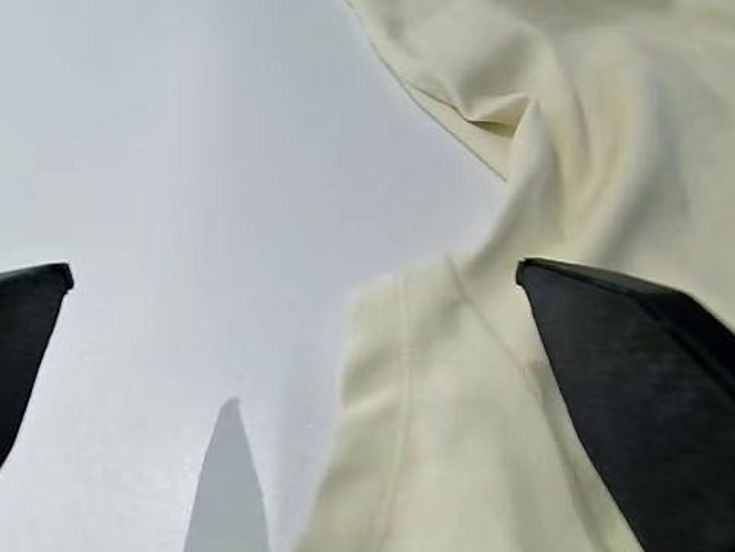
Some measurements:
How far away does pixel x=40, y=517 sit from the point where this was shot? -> 12.3cm
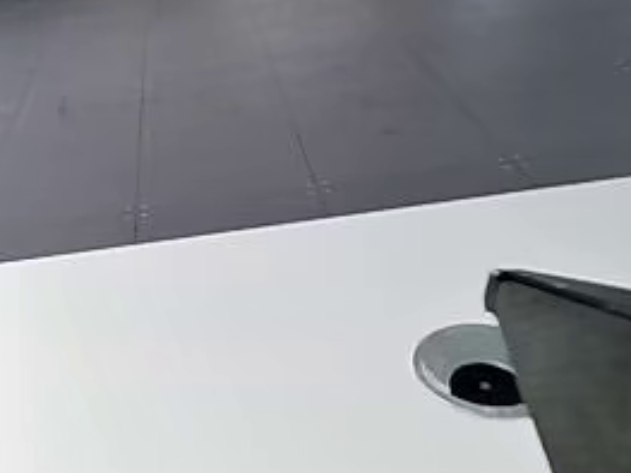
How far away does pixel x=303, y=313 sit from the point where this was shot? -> 43.3cm
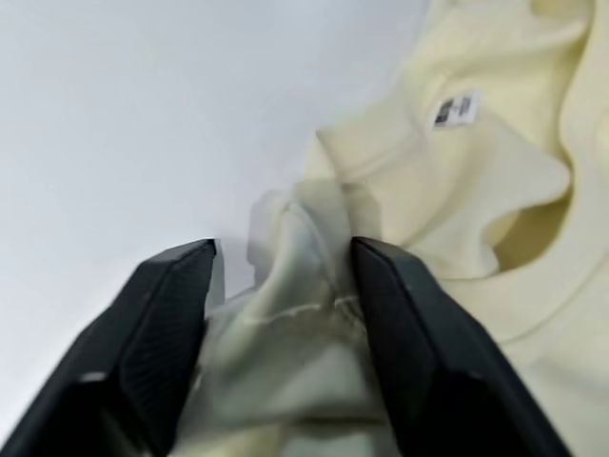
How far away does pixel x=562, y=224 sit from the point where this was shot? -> 9.1cm
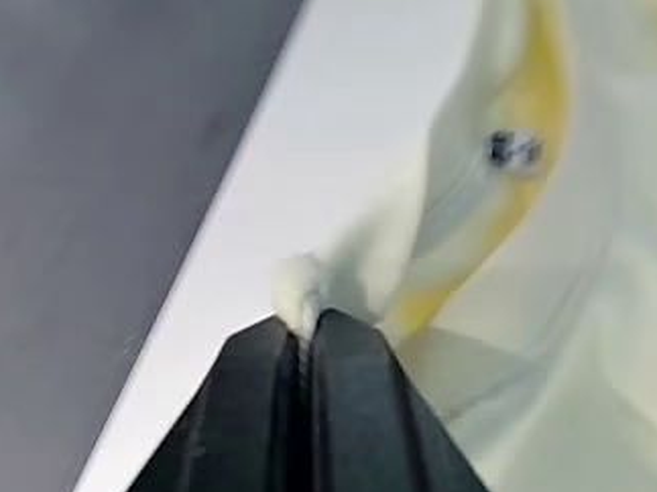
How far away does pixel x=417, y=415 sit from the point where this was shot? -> 6.6cm
